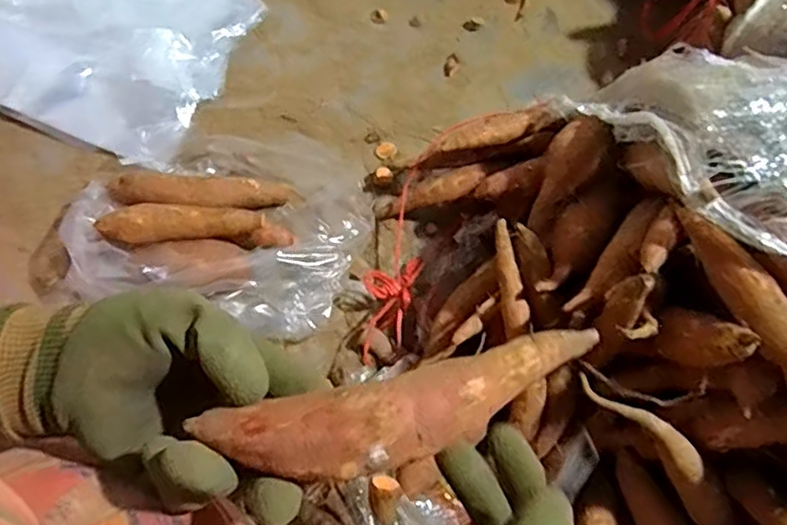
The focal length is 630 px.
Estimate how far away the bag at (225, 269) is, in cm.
53.6
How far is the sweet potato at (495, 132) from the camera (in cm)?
54.8
